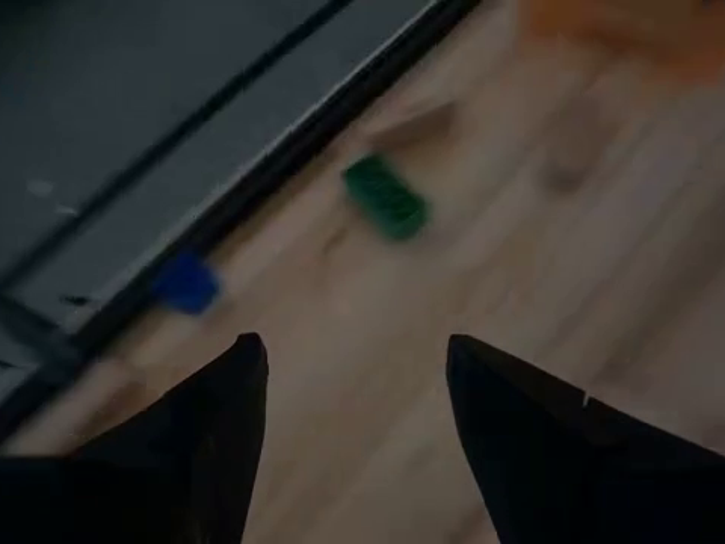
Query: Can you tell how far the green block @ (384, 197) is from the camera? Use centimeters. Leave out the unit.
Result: 34.1
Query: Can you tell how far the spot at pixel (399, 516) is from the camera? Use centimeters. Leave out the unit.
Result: 26.5
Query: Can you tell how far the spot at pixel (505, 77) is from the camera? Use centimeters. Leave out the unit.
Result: 41.2
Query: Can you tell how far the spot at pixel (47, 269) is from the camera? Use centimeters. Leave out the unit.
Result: 136.8
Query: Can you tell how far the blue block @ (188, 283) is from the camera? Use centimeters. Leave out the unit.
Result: 31.9
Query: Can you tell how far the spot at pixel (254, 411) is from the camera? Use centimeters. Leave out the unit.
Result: 8.8
